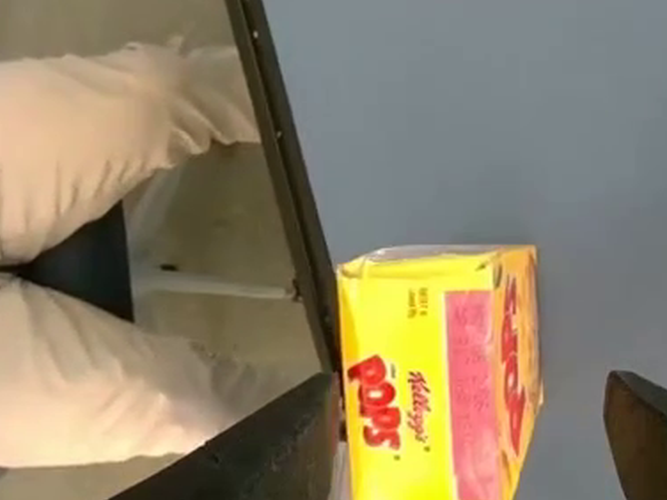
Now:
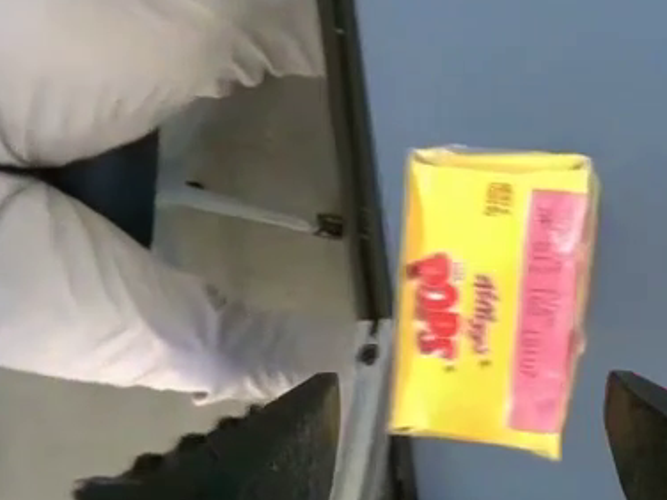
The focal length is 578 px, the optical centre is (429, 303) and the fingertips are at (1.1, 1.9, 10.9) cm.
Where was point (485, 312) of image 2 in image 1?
[420, 404]
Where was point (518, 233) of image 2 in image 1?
[439, 331]
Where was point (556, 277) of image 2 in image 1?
[477, 366]
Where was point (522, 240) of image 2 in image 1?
[443, 337]
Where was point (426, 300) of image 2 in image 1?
[368, 399]
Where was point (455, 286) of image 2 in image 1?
[391, 383]
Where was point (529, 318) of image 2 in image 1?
[458, 404]
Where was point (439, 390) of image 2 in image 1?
[391, 477]
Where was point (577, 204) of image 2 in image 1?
[486, 300]
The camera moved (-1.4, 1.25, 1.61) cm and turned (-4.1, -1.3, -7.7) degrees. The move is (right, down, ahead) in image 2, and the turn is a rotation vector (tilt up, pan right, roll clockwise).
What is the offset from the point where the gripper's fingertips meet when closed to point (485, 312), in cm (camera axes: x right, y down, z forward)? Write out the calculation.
Match in image 1: (420, 404)
Lens distortion: small
Without the rotation = (420, 404) rotated by (4.1, 1.3, 7.7) degrees = (423, 361)
Shift in x = 423 - 485 = -62 px
Pixels from centre = 423 - 429 = -6 px
Depth = (focal length · move right - pixels from centre · move ahead) / shift = (578 · (-1.4) - (-6) · 1.61) / (-62) = (-809.2 - (-9.66)) / (-62) = -799.54 / (-62) = 12.9 cm
Right of the camera = (x - centre x) · depth / focal length = (485 - 429) · 12.9 / 578 = 1.2 cm
Down from the camera = (y - centre y) · depth / focal length = (312 - 303) · 12.9 / 578 = 0.2 cm
Offset = (right, down, depth) - fingertips = (1.2, 0.2, 12.9) - (1.1, 1.9, 10.9) = (0.1, -1.7, 2.0) cm
Between the fingers? no
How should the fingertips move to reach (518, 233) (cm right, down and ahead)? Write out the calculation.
Match in image 1: (439, 331)
Lens distortion: small
Without the rotation = (439, 331) rotated by (4.1, 1.3, 7.7) degrees = (451, 292)
Shift in x = 451 - 518 = -67 px
Pixels from centre = 451 - 429 = 22 px
Depth = (focal length · move right - pixels from centre · move ahead) / shift = (578 · (-1.4) - 22 · 1.61) / (-67) = (-809.2 - 35.42) / (-67) = -844.62 / (-67) = 12.6 cm
Right of the camera = (x - centre x) · depth / focal length = (518 - 429) · 12.6 / 578 = 1.9 cm
Down from the camera = (y - centre y) · depth / focal length = (233 - 303) · 12.6 / 578 = -1.5 cm
Offset = (right, down, depth) - fingertips = (1.9, -1.5, 12.6) - (1.1, 1.9, 10.9) = (0.8, -3.4, 1.7) cm
Between the fingers? no
